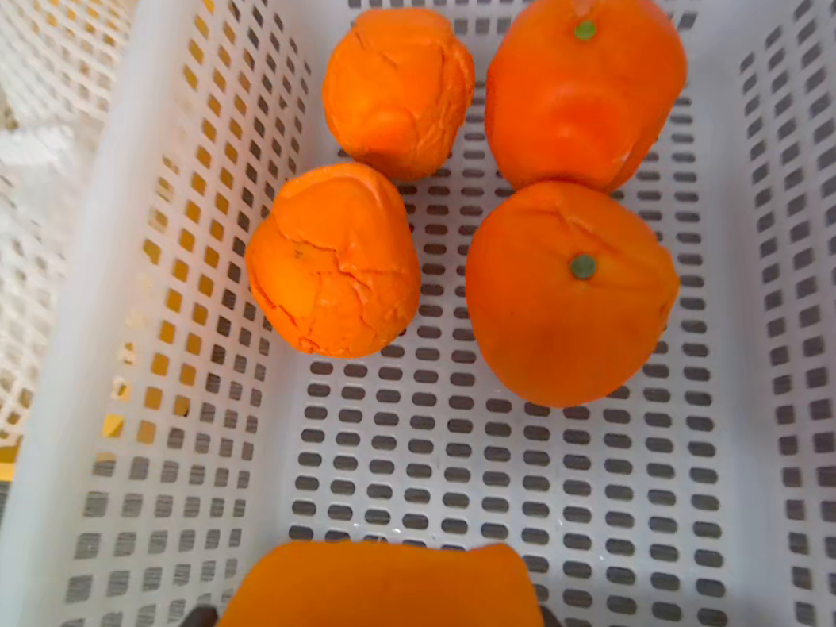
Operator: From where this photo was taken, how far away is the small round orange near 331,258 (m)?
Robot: The depth is 0.192 m.
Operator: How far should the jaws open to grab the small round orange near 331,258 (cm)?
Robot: The small round orange near 331,258: about 6.4 cm.
